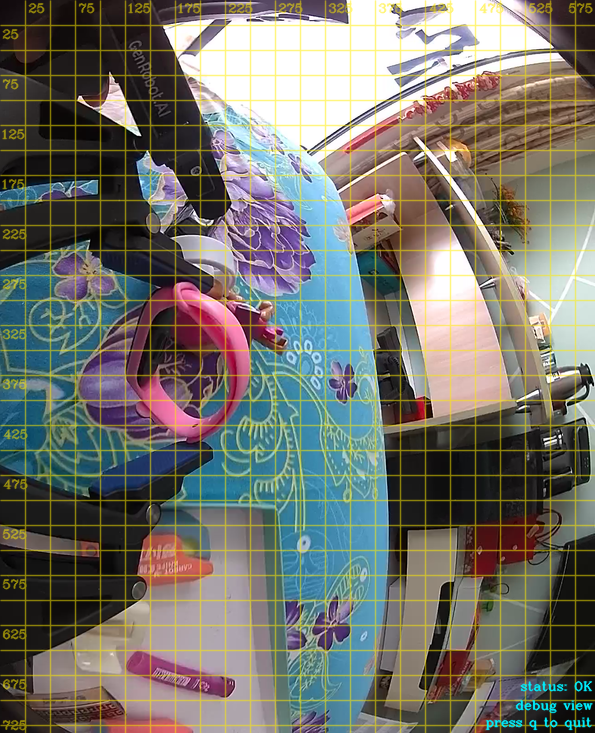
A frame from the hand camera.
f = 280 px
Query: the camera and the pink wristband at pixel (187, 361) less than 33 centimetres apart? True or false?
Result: True.
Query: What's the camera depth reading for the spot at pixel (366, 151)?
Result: 110.2 centimetres.
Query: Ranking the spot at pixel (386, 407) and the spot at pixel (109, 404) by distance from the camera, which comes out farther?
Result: The spot at pixel (386, 407).
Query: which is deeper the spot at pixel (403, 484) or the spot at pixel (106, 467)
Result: The spot at pixel (403, 484).
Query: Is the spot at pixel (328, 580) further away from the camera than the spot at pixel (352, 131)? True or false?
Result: False.
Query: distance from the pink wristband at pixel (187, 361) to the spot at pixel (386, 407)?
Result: 119.0 centimetres.
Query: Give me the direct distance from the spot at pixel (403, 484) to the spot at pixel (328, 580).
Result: 100.1 centimetres.
